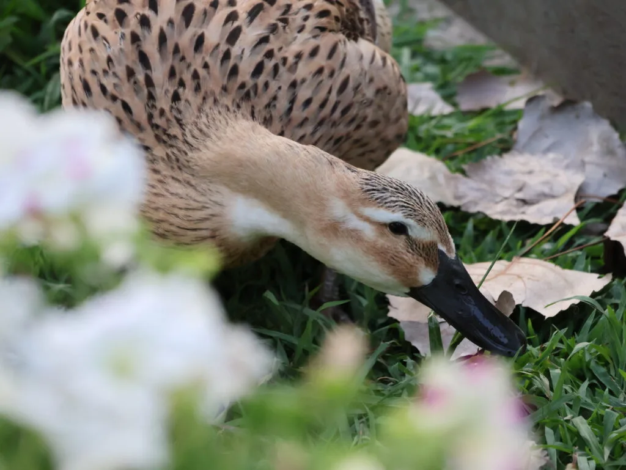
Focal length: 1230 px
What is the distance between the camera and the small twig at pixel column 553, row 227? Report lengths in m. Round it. 0.68 m
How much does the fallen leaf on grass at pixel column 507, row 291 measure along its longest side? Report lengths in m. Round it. 0.11 m
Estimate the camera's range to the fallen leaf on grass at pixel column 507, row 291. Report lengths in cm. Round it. 61 cm
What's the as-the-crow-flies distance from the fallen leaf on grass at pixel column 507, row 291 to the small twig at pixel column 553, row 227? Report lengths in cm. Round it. 9 cm
